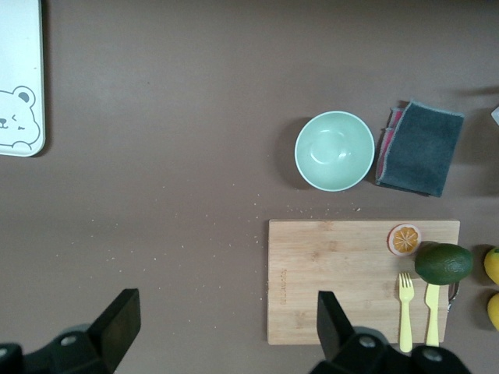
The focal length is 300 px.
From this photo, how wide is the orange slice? around 58 mm
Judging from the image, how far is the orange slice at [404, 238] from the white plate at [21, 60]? around 684 mm
